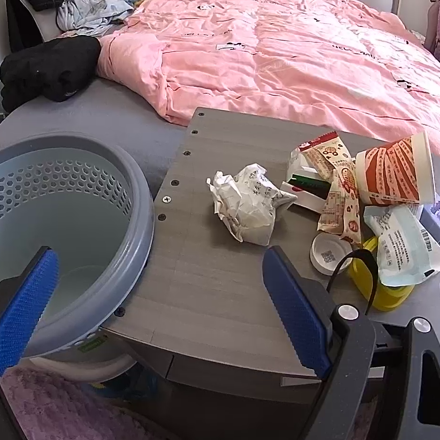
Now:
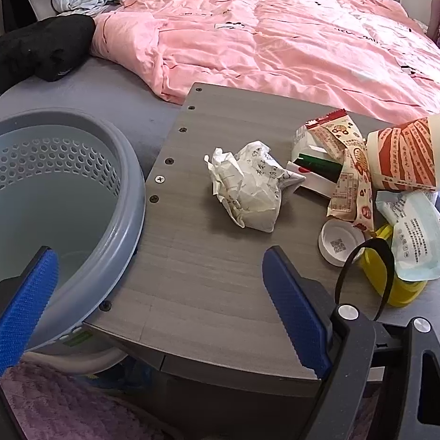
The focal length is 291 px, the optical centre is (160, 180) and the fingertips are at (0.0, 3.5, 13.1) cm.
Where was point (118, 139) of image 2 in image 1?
[126, 161]
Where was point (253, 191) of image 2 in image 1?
[249, 210]
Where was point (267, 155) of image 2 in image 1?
[263, 177]
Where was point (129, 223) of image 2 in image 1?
[140, 239]
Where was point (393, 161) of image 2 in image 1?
[379, 178]
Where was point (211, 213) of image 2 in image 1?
[213, 230]
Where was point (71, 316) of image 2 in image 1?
[87, 322]
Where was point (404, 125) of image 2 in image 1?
[390, 145]
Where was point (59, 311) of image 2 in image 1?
[76, 318]
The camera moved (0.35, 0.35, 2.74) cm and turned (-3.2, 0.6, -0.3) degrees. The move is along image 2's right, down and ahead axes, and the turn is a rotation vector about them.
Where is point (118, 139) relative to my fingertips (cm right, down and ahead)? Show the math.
Match in image 1: (126, 161)
Lens distortion: small
Corrected for the turn = (126, 161) rotated by (3.2, -0.6, 0.3) degrees = (123, 144)
Parallax in x = 123 − 118 = 5 px, too small to triangulate
Depth ≈ 25.3 cm
Right of the camera = (x − centre x) × depth / focal length = (118 − 160) × 25.3 / 291 = -3.7 cm
Down from the camera = (y − centre y) × depth / focal length = (139 − 180) × 25.3 / 291 = -3.6 cm
Offset = (right, down, depth) − fingertips = (-3.7, -3.6, 25.3) − (0.0, 3.5, 13.1) = (-3.7, -7.1, 12.2) cm
Between the fingers? no
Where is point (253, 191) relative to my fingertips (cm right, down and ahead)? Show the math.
Match in image 1: (249, 210)
Lens distortion: small
Corrected for the turn = (249, 210) rotated by (3.2, -0.6, 0.3) degrees = (245, 194)
Parallax in x = 245 − 253 = -8 px, too small to triangulate
Depth ≈ 19.9 cm
Right of the camera ≈ 6.6 cm
Down from the camera ≈ 0.8 cm
Offset = (right, down, depth) − fingertips = (6.6, 0.8, 19.9) − (0.0, 3.5, 13.1) = (6.6, -2.7, 6.8) cm
Between the fingers? no
